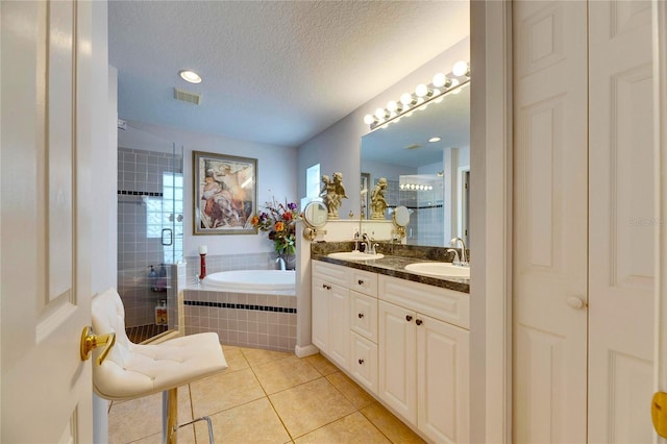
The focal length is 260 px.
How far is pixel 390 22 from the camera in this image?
1613mm

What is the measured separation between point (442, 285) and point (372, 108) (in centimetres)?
197

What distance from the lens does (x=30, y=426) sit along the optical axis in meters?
0.32

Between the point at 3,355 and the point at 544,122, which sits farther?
the point at 544,122

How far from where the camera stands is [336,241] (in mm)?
2455

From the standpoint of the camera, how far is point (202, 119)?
3004 mm

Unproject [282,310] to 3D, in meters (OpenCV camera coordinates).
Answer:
(-0.48, 0.83, 2.46)

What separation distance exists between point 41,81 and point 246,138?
11.3 ft

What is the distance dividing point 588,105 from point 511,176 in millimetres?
264

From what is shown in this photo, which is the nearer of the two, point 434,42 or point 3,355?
point 3,355

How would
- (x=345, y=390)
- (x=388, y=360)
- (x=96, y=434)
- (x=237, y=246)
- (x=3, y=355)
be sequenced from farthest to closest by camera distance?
(x=237, y=246)
(x=345, y=390)
(x=388, y=360)
(x=96, y=434)
(x=3, y=355)

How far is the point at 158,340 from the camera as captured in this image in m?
2.51

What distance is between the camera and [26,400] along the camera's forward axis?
316 millimetres

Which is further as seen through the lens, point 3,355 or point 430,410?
point 430,410

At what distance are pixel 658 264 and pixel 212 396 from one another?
7.28ft

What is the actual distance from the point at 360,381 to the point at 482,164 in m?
1.56

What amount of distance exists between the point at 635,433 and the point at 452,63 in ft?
6.61

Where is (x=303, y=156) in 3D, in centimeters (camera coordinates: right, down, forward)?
(-44, -97, 388)

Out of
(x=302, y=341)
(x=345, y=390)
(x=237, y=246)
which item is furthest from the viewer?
(x=237, y=246)

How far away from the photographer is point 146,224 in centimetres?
299

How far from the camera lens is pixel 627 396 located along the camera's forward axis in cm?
69

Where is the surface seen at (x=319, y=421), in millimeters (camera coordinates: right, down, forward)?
(-84, 1189, 1549)

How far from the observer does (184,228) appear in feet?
10.8
